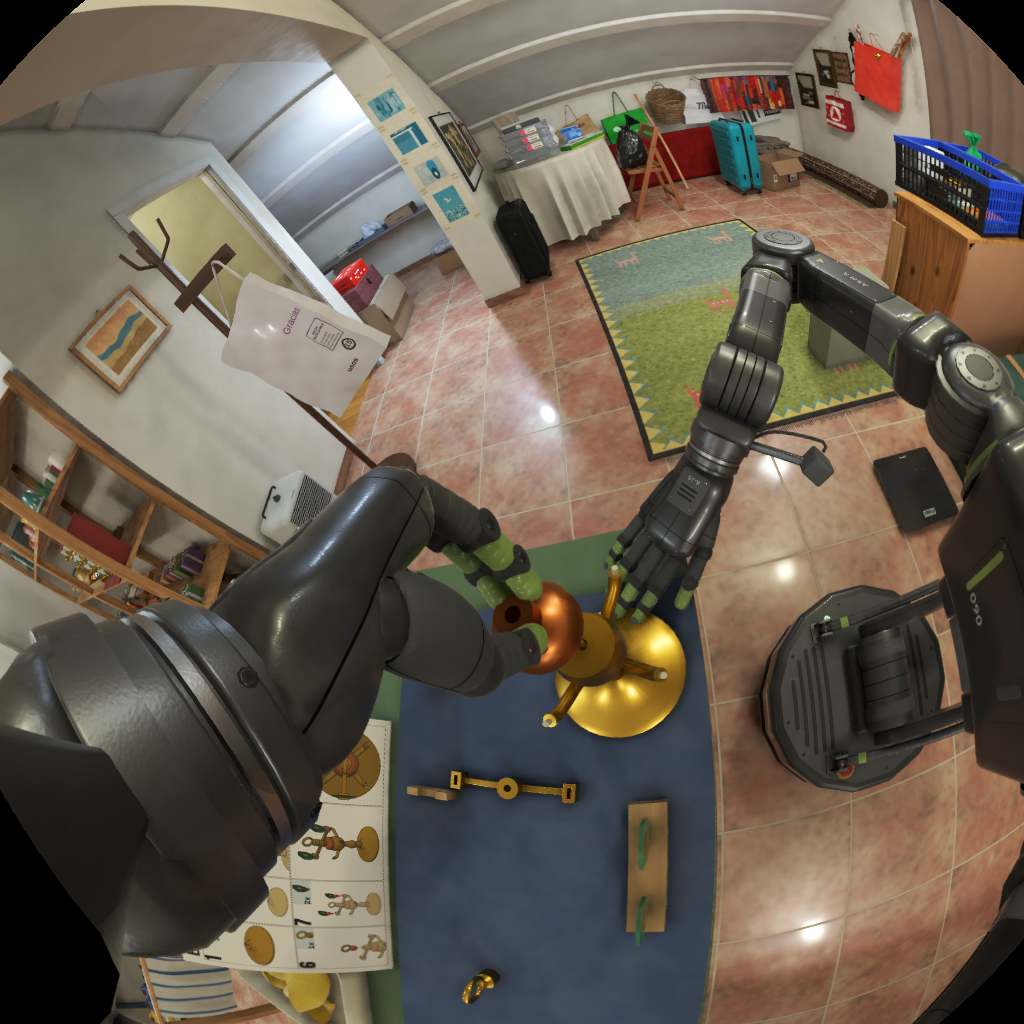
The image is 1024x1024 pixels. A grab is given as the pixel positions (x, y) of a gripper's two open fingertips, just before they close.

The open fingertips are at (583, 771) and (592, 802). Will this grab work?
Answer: No

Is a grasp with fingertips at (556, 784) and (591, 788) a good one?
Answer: Yes

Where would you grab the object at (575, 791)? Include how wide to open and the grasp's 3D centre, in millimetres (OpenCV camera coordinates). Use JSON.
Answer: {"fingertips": [[557, 789], [589, 792]], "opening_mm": 36, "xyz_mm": [66, 304, 361]}

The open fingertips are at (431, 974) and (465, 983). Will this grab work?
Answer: No

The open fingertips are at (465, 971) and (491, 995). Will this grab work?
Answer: Yes

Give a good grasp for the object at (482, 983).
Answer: [[477, 1007], [480, 963]]

